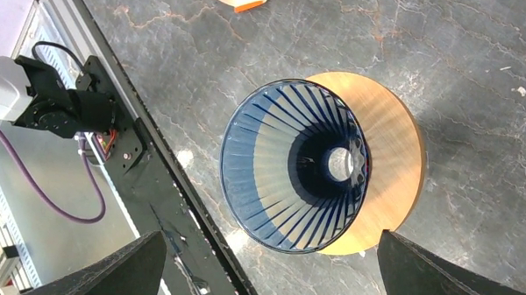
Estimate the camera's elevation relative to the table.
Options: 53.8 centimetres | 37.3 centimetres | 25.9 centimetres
37.3 centimetres
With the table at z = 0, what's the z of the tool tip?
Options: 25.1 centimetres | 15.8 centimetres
25.1 centimetres
